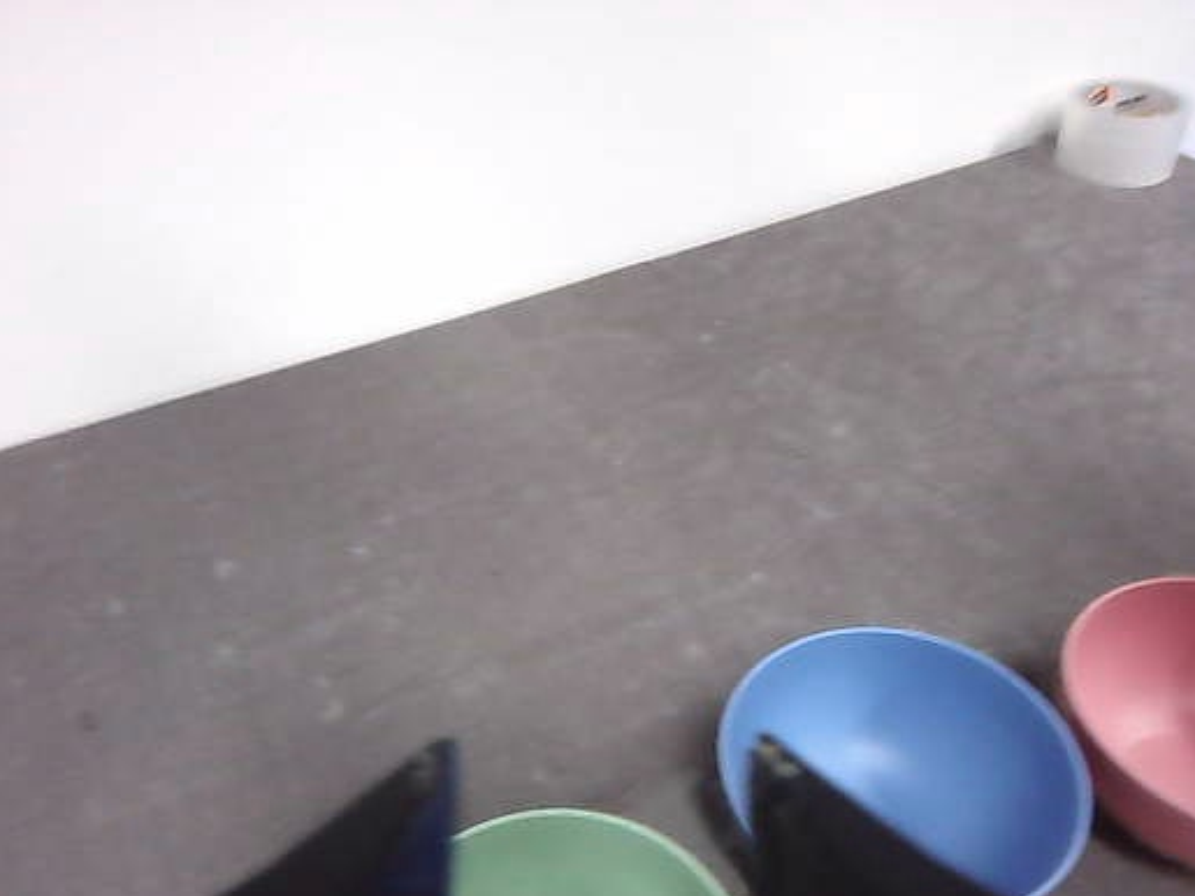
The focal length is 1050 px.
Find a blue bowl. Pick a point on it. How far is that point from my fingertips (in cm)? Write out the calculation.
Where the fingertips would meet: pixel (601, 771), depth ≈ 13.3 cm
Blue bowl: pixel (906, 718), depth ≈ 51.0 cm
Forward = object depth - fingertip depth = 51.0 - 13.3 = 37.7 cm
Right of the fingertips ≈ 14.7 cm
Down from the fingertips ≈ 5.0 cm
Distance = sqrt(forward^2 + right^2 + down^2) = sqrt(37.7^2 + 14.7^2 + 5.0^2) = 40.8 cm
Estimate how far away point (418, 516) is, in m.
0.680
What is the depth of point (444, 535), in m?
0.666
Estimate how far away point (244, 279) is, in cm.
75.7
